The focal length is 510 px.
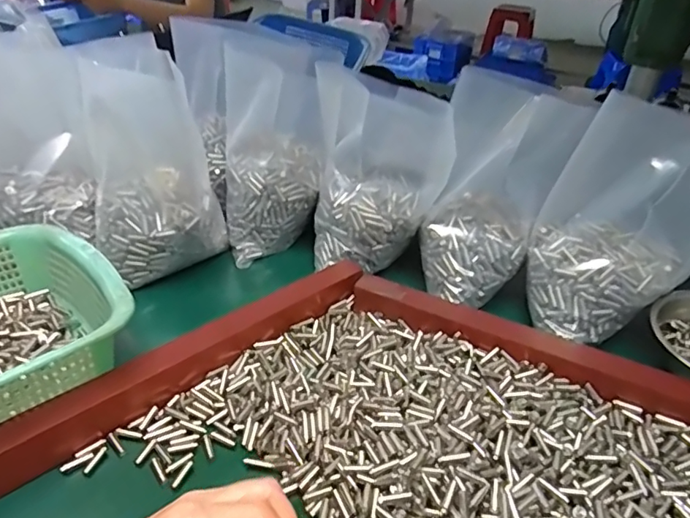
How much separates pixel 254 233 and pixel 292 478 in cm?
30.0

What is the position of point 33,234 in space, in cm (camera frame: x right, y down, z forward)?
(-29.9, -2.4, 49.1)

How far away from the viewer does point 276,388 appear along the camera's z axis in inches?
16.00

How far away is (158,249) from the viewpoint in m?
0.513

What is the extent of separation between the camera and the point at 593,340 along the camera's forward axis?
45.8 cm

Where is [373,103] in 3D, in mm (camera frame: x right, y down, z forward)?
(29, -161, 532)

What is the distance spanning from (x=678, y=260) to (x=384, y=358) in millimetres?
283

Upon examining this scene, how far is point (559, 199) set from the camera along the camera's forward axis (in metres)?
0.463

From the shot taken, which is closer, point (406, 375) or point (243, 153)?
point (406, 375)

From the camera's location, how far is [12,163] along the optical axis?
57.8cm

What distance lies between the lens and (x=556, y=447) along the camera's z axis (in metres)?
0.369

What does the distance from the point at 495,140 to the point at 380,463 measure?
0.982ft

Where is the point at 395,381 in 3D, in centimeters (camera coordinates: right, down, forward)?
(4.0, 9.7, 40.4)

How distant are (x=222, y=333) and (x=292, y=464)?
0.126 m

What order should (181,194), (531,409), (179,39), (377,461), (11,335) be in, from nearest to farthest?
(377,461) → (531,409) → (11,335) → (181,194) → (179,39)

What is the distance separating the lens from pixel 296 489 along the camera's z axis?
35.2 cm

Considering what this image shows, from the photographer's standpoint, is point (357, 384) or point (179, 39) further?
point (179, 39)

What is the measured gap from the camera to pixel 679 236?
0.453m

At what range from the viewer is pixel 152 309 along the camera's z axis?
1.771 ft

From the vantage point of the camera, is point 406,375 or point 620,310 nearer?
point 406,375

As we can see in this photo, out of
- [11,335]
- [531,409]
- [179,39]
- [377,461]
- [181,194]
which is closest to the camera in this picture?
[377,461]

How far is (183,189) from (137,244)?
7.8cm

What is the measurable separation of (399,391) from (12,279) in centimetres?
38.9
